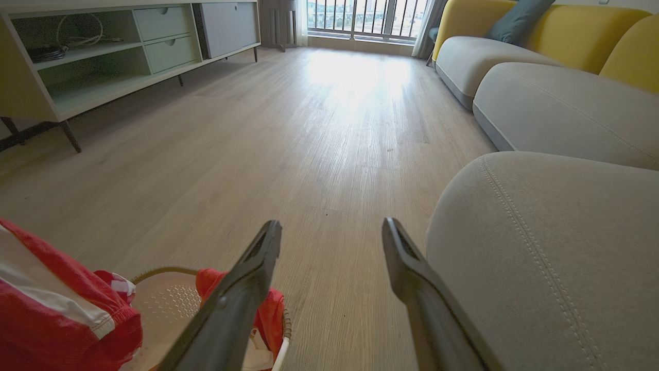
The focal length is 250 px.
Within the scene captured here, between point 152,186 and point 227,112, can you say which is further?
point 227,112

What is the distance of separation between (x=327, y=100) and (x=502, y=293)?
1.543 meters

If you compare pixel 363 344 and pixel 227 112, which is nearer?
pixel 363 344

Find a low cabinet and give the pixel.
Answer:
(102, 57)

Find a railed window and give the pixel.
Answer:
[366,18]

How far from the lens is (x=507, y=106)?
107.4 cm

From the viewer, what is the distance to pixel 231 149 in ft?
3.619

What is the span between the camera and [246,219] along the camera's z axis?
76.7cm

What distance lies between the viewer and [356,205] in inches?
33.09

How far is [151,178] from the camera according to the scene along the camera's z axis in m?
0.911

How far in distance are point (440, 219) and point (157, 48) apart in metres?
1.565

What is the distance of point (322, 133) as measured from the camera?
4.161 ft

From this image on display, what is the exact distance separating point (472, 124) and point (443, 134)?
269mm

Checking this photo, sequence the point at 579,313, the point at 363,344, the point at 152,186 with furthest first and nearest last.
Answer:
the point at 152,186 → the point at 363,344 → the point at 579,313

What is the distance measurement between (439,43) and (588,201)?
268.7 centimetres

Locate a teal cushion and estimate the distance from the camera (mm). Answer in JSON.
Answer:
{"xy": [517, 21], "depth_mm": 1863}

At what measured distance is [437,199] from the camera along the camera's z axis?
0.885 m

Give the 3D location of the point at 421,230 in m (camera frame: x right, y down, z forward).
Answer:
(0.277, 0.134, 0.761)

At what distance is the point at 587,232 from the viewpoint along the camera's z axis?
0.270m

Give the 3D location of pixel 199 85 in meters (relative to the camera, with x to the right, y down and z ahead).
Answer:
(-0.922, -0.711, 1.801)
